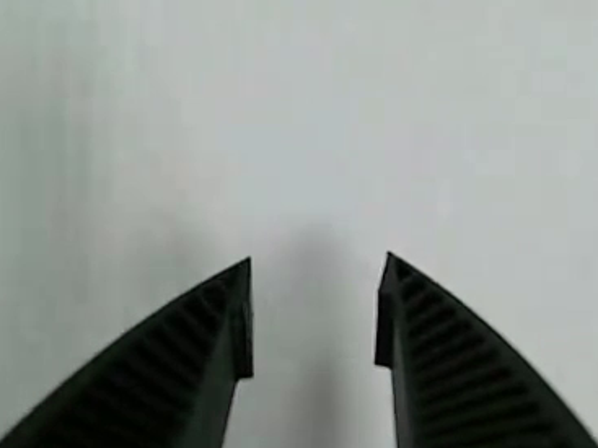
(1) I'd like to know the distance between point [303, 256] and point [562, 336]. Measure in m. Leave out the unit.
Solution: 0.059
(2) How far does point [64, 298] lie from the point of view of this shot in m? Leave out the unit.
Solution: 0.188
(3) Which object, point [359, 35] or point [136, 365], has more distance to the camera?
Solution: point [359, 35]
(4) depth of point [303, 256]
Measure in m. Leave out the unit.
Solution: 0.173
(5) Point [359, 35] to point [64, 298], how far in m? Leave out the unit.
Solution: 0.099
